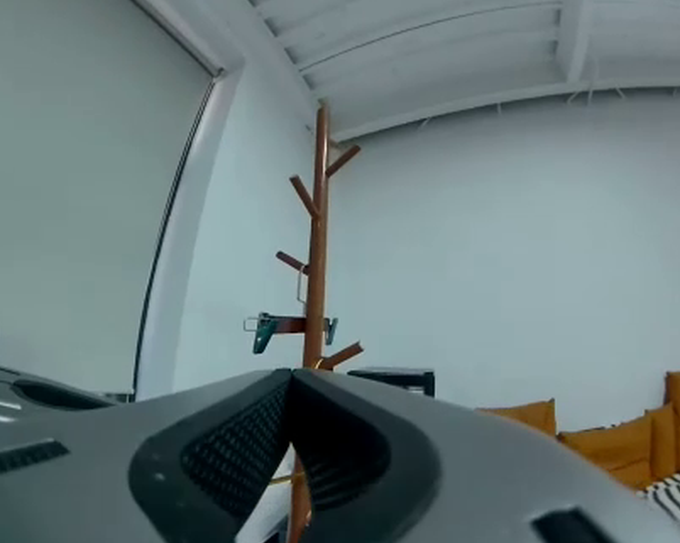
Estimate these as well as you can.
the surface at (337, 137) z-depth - 1.97 metres
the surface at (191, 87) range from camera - 1.02 metres
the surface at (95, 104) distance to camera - 0.57 metres
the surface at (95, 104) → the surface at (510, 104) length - 2.54 metres
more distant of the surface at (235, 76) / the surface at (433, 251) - the surface at (433, 251)
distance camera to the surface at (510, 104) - 1.60 metres
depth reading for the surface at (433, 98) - 1.65 metres
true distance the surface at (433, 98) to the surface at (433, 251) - 1.13 metres
